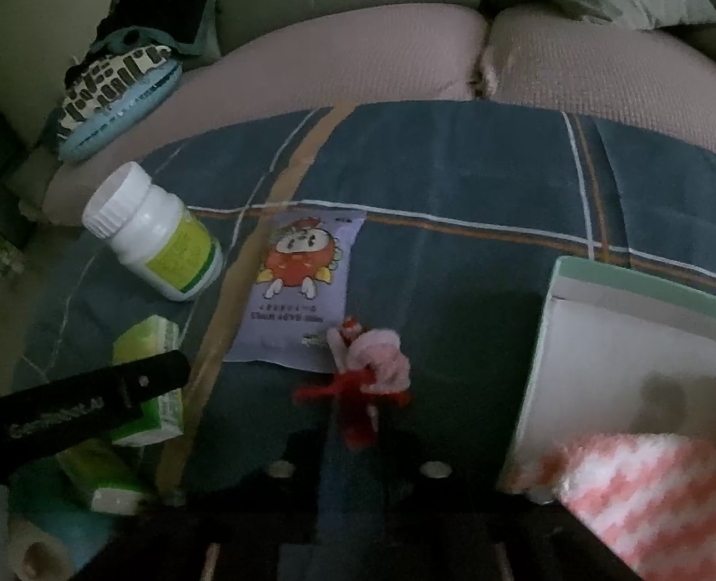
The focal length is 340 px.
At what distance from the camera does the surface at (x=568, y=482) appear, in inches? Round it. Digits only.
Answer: 3
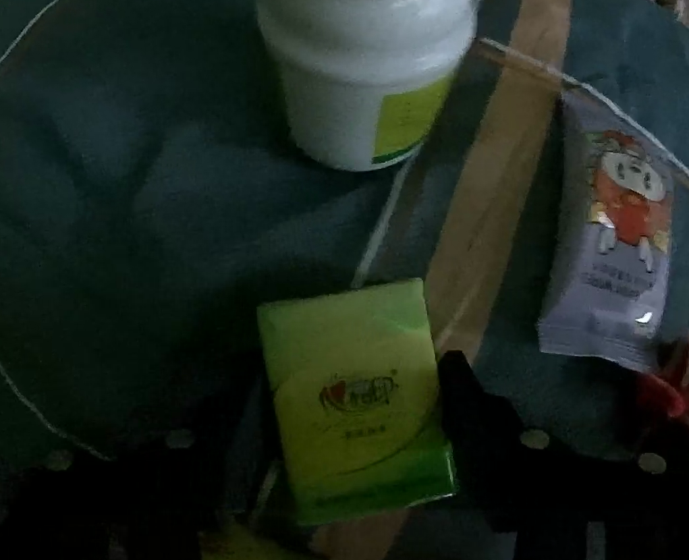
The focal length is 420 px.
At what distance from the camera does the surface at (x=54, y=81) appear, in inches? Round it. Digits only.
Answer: 5
